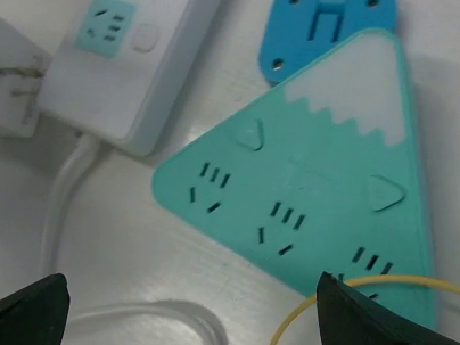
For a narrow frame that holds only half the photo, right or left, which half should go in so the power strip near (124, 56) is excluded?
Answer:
right
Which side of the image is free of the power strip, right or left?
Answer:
right
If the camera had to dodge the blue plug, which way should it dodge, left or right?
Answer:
left
